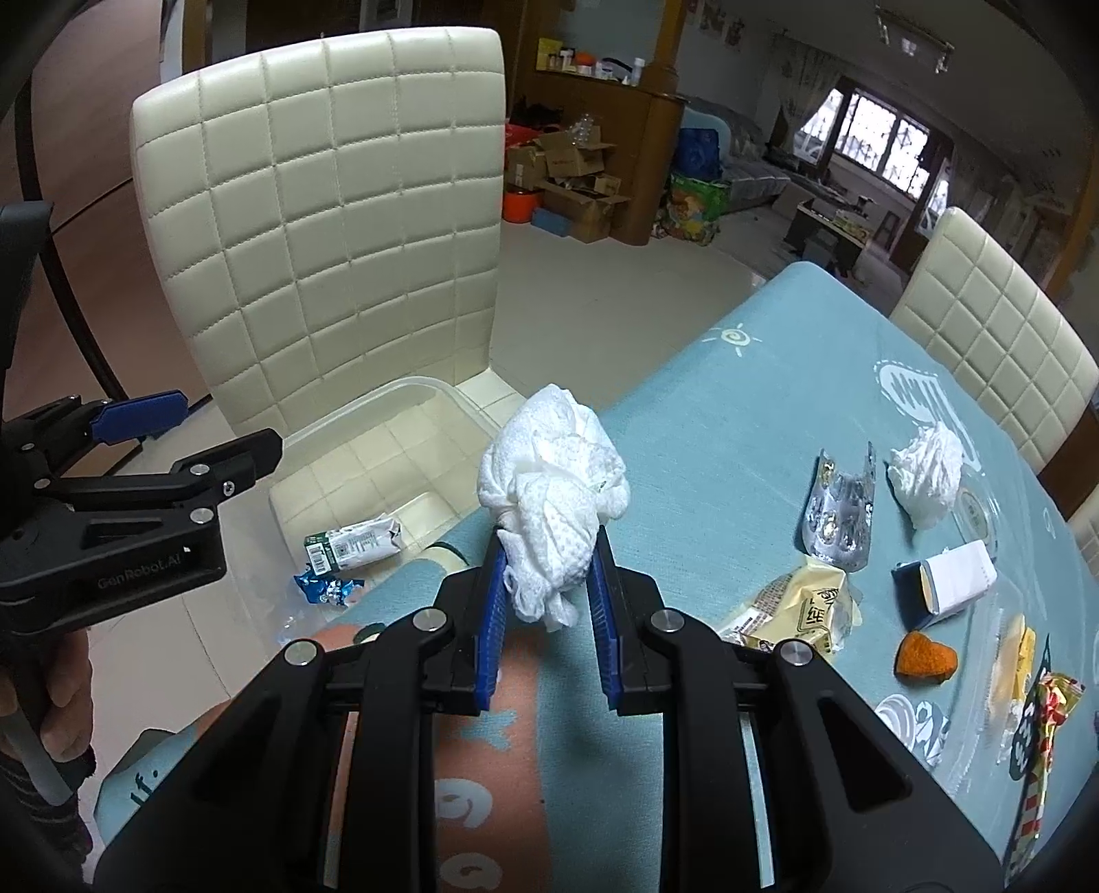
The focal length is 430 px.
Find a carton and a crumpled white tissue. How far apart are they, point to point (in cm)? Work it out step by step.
Carton: pixel (354, 543), depth ≈ 39.3 cm
Crumpled white tissue: pixel (553, 481), depth ≈ 11.2 cm
Offset across the image ≈ 22.1 cm
Depth offset = 39.3 - 11.2 = 28.1 cm
Straight-line distance = √(offset across the image² + depth offset²) = √(22.1² + 28.1²) = 35.7 cm
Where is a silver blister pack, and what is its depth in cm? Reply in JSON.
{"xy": [842, 516], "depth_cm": 17.7}
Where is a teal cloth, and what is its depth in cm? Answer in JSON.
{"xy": [722, 426], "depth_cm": 21.8}
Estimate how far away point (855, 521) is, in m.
0.167
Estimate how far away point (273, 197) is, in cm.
27.3
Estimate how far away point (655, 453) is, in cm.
20.0
